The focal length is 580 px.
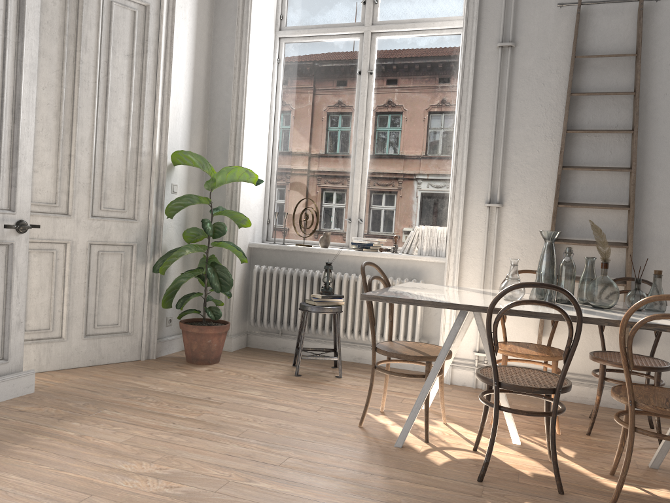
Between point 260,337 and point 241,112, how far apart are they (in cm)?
197

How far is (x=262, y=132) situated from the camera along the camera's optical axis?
5.26 meters

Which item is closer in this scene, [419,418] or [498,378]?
[498,378]

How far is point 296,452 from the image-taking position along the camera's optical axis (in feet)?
9.22

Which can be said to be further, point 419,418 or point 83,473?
point 419,418

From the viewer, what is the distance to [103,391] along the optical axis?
3.58m

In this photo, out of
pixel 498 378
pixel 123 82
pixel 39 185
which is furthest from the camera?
pixel 123 82

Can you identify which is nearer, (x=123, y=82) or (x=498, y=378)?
(x=498, y=378)

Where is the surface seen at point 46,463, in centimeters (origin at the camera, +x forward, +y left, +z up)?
(249, 124, -89)

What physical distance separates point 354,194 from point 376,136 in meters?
0.54

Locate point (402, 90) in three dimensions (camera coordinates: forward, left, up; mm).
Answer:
(5004, -578, 1434)

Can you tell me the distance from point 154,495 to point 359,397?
70.6 inches

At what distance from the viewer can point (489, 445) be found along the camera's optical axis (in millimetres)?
2616

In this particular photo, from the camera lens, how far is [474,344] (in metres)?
4.33

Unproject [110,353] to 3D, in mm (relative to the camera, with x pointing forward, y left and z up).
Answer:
(4282, 1654, -714)

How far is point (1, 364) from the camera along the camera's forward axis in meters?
3.31

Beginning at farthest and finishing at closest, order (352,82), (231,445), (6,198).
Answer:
1. (352,82)
2. (6,198)
3. (231,445)

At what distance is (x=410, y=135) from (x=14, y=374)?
3445 mm

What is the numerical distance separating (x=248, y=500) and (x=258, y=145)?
3.54 metres

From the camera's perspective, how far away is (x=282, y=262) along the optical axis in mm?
5143

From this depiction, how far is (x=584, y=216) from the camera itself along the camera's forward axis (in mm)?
4065

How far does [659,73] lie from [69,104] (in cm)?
400

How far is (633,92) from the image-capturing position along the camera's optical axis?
3.87 meters
